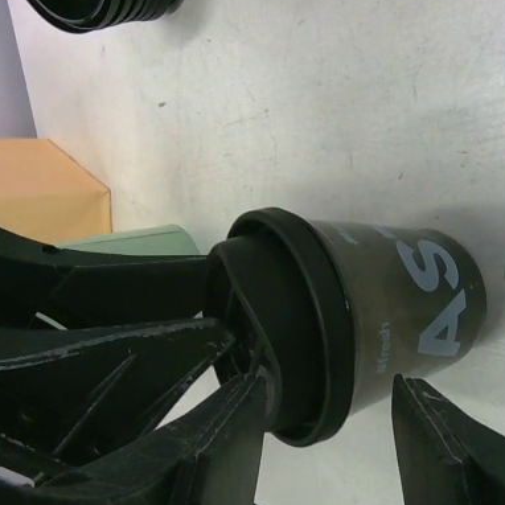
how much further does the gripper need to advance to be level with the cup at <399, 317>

I'd say 2.8 centimetres.

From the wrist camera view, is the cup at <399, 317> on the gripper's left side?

no

